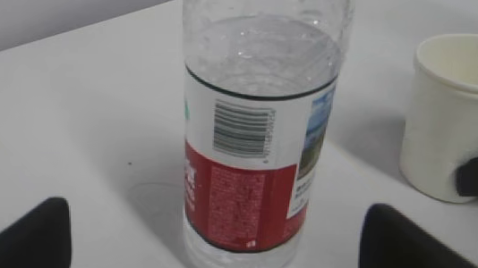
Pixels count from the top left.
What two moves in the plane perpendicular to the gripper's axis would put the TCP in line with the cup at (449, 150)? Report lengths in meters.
0.134 m to the right, 0.044 m down
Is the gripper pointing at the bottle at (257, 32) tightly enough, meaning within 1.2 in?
no
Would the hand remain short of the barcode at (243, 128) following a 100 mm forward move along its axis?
no
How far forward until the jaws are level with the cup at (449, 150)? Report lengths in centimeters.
12.9 cm
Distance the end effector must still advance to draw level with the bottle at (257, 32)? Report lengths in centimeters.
5.1 cm
